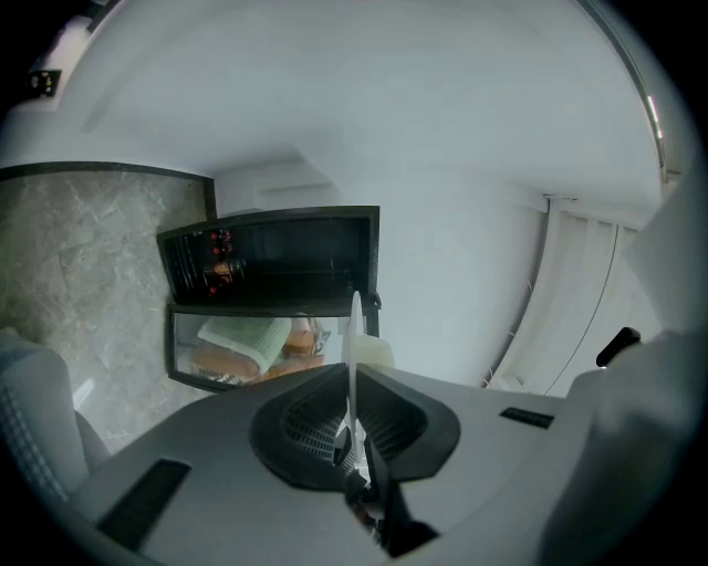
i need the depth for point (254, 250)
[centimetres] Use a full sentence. The distance from the camera to point (254, 250) is 80.7 cm.
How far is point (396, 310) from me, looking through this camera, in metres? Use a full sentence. Point (396, 310) is at a depth of 1.145 m.
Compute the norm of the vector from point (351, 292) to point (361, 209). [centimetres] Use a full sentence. The Euclidean distance from point (351, 292) to point (361, 209) measures 31.9 cm.
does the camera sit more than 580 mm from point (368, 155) Yes.
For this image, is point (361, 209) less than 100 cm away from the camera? Yes.
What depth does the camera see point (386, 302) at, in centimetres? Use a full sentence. From where the picture was taken, point (386, 302) is about 111.5 cm away.
